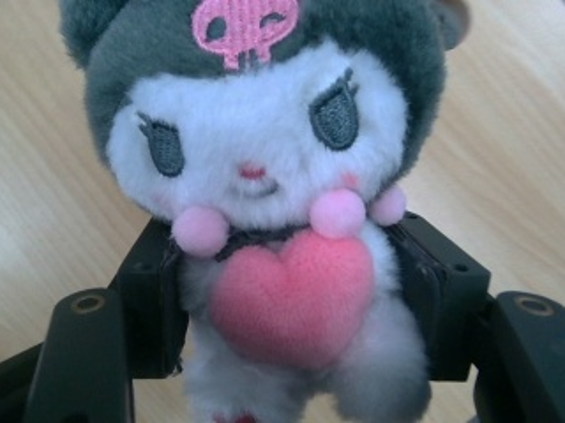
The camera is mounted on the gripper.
Between the surface at column 37, row 333 and the surface at column 447, row 326, the one closer to the camera is the surface at column 447, row 326.
The range offset of the surface at column 99, row 231 beyond the surface at column 150, row 185 is 20.4 centimeters.
Of the surface at column 537, row 131 and the surface at column 495, row 332, the camera is farther from the surface at column 537, row 131.
The camera is separated from the surface at column 97, row 27 by 6.9 centimeters.
The surface at column 99, row 231 lies at a distance from the surface at column 447, row 326 of about 26.3 centimeters.
